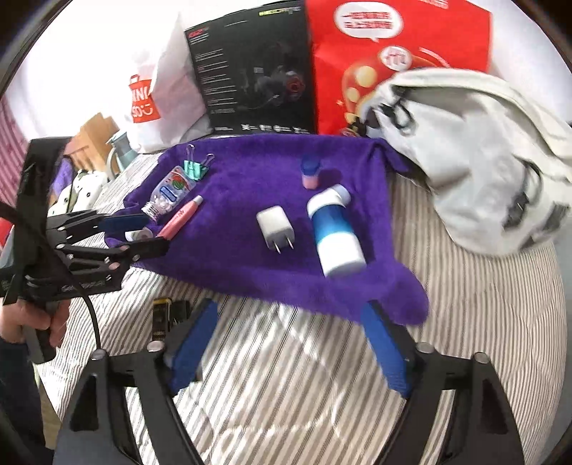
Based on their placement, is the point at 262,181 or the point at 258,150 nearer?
the point at 262,181

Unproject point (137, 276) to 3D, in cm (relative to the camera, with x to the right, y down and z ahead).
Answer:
(-18.8, 4.0, 22.0)

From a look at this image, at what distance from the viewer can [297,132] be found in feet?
1.062

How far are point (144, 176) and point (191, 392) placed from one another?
1.281ft

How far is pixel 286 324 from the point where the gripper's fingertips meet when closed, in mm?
55

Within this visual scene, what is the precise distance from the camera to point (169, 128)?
329 mm

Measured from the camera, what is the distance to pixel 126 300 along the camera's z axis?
0.202m

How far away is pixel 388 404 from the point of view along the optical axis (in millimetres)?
125

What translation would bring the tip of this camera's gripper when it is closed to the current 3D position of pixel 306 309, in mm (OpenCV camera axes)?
(12, 18, 46)

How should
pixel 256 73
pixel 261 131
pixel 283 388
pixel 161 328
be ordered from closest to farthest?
pixel 283 388
pixel 161 328
pixel 256 73
pixel 261 131

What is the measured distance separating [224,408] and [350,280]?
0.146 meters

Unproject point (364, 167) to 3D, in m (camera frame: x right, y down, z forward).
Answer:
(0.090, -0.092, 0.246)

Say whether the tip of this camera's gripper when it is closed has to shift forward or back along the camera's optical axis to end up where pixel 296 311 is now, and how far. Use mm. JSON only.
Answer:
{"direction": "forward", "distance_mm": 50}

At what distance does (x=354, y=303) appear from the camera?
15.3 centimetres

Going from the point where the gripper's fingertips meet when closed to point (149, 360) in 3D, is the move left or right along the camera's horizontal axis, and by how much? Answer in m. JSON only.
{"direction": "left", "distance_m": 0.051}

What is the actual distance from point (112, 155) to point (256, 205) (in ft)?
1.637

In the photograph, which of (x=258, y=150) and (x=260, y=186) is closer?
(x=260, y=186)

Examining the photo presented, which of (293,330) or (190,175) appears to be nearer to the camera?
(293,330)

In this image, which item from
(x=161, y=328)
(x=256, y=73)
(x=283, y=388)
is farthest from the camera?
(x=256, y=73)

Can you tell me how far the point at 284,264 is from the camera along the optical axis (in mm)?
202

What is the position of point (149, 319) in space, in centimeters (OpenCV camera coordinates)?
(-14.9, 8.0, 18.6)

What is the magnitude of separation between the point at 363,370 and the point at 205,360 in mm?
132

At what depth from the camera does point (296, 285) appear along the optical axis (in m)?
0.158

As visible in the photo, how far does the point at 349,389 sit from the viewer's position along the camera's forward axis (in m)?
0.139

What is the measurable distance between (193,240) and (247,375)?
154 mm

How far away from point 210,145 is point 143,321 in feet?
0.878

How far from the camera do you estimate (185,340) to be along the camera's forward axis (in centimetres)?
7.2
